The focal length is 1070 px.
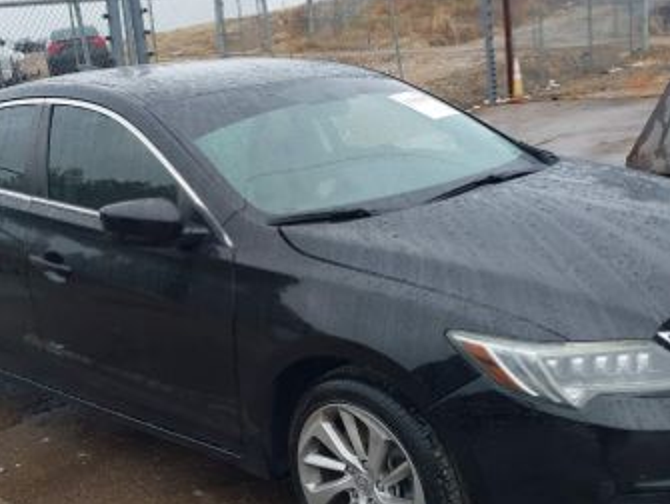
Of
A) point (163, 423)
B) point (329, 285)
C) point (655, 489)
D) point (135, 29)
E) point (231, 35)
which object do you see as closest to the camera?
point (655, 489)

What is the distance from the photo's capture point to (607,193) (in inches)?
152

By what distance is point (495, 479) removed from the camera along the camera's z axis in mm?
2936

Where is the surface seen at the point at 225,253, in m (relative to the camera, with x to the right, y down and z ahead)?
(-0.37, 0.00, 3.60)

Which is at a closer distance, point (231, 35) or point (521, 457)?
point (521, 457)

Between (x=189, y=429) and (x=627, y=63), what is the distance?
747 inches

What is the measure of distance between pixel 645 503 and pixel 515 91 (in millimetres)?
14361

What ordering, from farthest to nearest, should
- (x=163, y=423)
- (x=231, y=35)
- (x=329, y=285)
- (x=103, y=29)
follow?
(x=231, y=35) > (x=103, y=29) > (x=163, y=423) > (x=329, y=285)

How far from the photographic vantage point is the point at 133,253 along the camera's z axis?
3920 mm

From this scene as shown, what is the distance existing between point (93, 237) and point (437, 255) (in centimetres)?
149

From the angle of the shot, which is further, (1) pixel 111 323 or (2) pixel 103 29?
(2) pixel 103 29

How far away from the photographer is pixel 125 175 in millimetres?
4056

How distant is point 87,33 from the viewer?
1325 centimetres

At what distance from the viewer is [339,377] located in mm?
3301

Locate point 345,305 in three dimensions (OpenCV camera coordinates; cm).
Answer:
(3, 16, 323)

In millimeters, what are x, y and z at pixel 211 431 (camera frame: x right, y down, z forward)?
(-435, 629, 3774)

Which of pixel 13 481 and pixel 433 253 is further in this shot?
pixel 13 481

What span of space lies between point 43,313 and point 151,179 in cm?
87

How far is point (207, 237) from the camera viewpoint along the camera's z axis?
12.0ft

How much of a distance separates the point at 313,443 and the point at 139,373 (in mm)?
869

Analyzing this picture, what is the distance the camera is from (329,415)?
3.36 meters

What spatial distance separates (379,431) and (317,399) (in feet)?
0.86

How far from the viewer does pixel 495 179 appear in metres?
4.04
